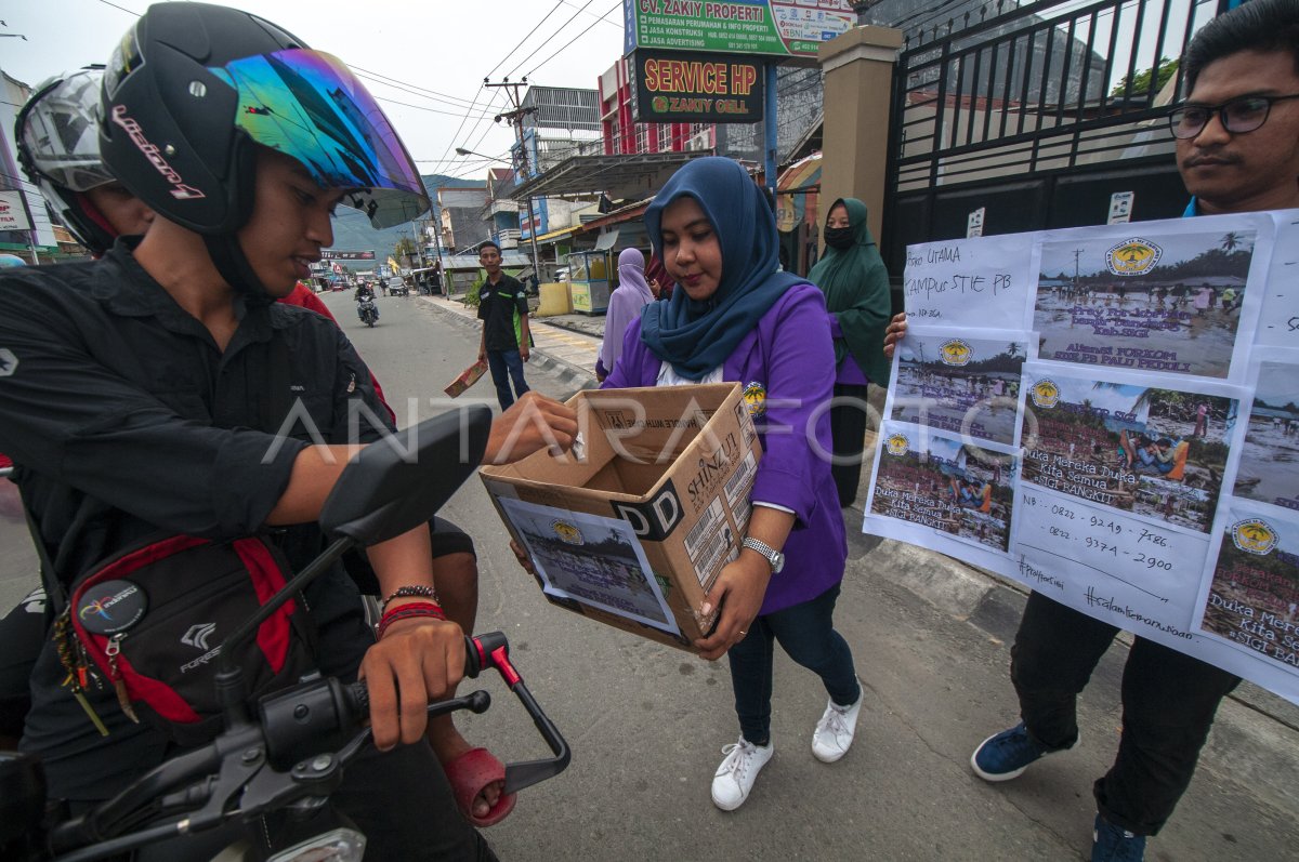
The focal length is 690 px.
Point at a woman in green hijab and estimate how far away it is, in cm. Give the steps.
Position in the image: (852, 332)
Opposite edges: (850, 504), (852, 198)
Size in pixels = sqrt((852 - 850)^2 + (504 - 198)^2) = 306 px
Actual size ≈ 141.3 cm
Depth = focal length * actual size / size in pixels = 690 * 141.3 / 306 = 318.6 cm
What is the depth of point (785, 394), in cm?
145.2
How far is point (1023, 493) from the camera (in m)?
1.64
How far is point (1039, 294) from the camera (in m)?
1.55
